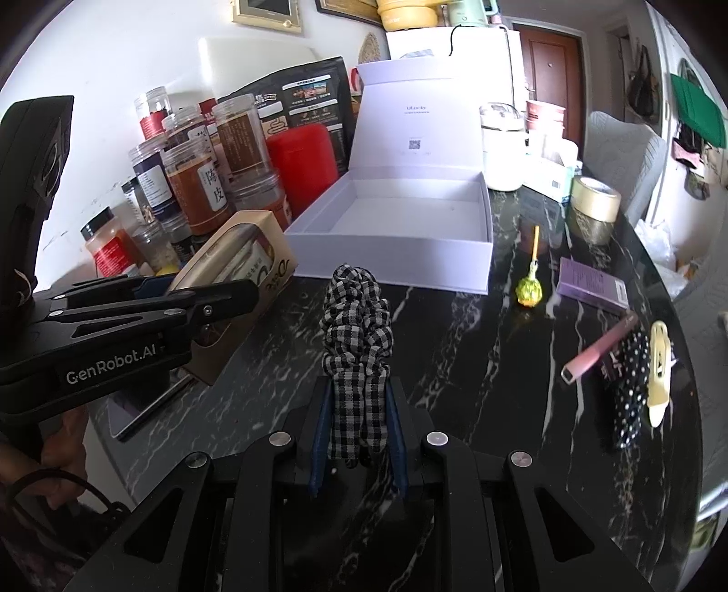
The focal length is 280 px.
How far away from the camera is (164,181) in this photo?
27.1 cm

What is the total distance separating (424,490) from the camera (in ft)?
0.202

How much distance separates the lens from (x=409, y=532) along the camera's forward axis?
130mm

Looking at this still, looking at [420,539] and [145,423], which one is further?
[145,423]

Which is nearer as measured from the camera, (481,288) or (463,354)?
(463,354)

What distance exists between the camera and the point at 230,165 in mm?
310

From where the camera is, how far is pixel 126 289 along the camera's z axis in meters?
0.122

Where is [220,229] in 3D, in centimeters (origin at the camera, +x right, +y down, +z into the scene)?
(-8.6, -5.1, 15.5)

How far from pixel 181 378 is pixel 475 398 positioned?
0.271 metres

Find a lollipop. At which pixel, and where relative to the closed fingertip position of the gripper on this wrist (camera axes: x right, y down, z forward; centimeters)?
[528,287], offset (15.6, -5.8, 9.5)

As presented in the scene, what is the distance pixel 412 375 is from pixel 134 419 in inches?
11.18

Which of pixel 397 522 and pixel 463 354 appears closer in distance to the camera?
pixel 397 522

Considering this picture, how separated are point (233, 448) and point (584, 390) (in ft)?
0.941

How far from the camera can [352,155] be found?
0.432 meters

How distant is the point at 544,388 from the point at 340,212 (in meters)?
0.364

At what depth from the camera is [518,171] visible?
39.3 centimetres

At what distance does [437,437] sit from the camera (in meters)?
0.074

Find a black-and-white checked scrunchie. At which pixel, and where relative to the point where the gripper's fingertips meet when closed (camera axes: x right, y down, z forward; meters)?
[357, 319], offset (-0.001, -0.033, -0.005)

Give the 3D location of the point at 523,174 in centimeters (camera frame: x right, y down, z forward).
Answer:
(30.2, -25.1, 40.5)

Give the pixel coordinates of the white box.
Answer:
(396, 228)
